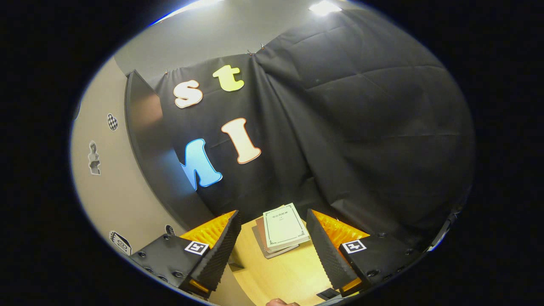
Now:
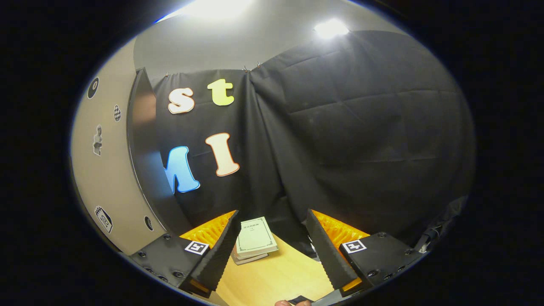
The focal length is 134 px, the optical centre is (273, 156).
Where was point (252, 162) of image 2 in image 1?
[274, 144]
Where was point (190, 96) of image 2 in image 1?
[196, 87]
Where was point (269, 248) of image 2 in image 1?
[300, 239]
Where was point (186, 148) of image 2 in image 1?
[202, 141]
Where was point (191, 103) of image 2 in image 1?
[199, 94]
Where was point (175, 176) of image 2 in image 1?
[195, 171]
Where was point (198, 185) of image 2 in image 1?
[220, 176]
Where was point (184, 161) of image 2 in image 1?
[202, 154]
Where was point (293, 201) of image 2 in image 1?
[321, 183]
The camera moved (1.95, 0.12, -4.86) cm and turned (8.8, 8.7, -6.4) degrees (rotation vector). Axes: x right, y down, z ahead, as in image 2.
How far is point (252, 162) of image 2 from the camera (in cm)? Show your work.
Same point in image 1: (274, 144)
Lens distortion: small
Without the rotation = (274, 144) rotated by (-8.8, -8.7, 6.4) degrees = (254, 164)
Shift in x = 254 − 252 = 2 px, too small to triangulate
Depth by eye ≈ 91.9 cm
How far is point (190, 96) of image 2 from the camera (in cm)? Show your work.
Same point in image 1: (196, 87)
Lens distortion: too large to triangulate
Depth by eye ≈ 73.3 cm
